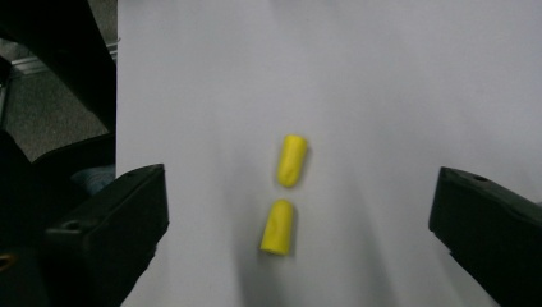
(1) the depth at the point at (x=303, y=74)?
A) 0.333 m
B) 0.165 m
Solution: B) 0.165 m
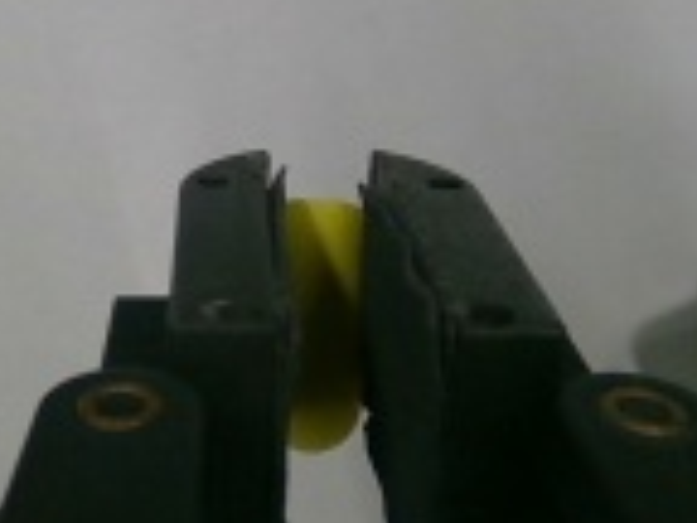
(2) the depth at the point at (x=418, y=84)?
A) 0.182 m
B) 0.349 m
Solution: A) 0.182 m
